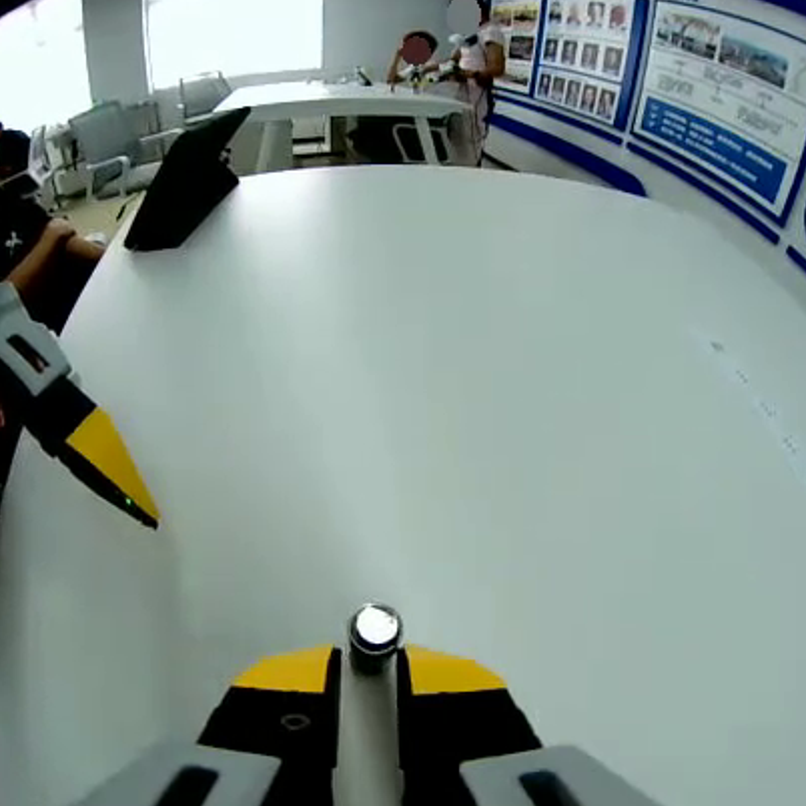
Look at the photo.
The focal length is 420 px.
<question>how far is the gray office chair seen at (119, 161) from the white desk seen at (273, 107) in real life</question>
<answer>The distance separating the white desk seen at (273, 107) and the gray office chair seen at (119, 161) is roughly 82.5 centimeters.</answer>
